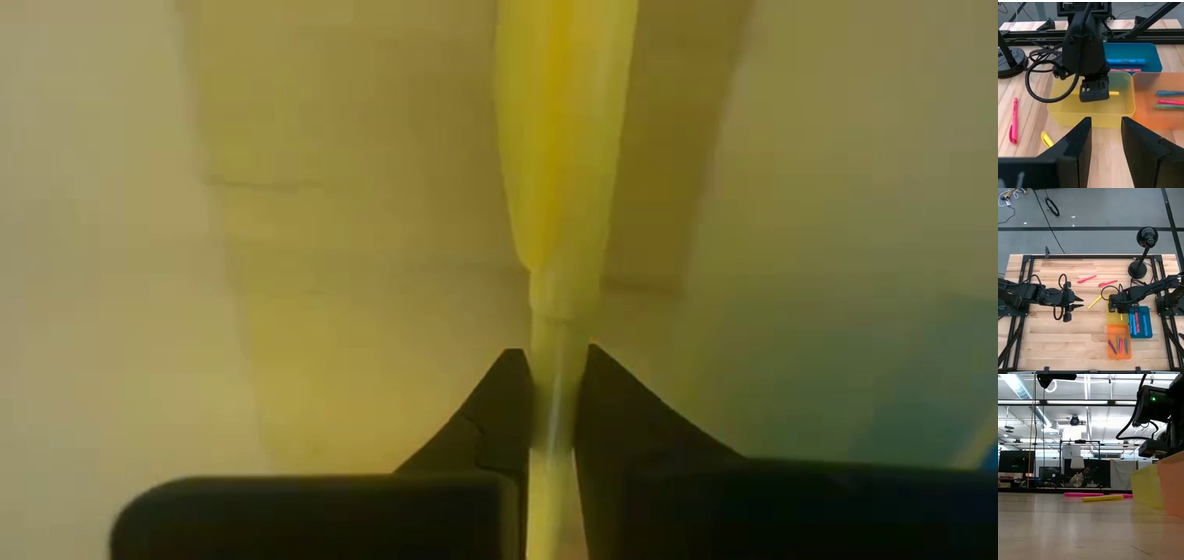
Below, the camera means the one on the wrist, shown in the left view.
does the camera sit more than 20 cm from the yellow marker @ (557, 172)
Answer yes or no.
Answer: No.
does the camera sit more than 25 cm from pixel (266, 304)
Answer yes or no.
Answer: No.
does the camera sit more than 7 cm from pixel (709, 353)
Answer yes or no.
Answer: Yes.
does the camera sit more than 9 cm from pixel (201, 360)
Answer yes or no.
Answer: Yes.
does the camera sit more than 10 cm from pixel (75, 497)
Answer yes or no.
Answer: Yes.
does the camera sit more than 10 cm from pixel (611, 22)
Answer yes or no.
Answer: No.
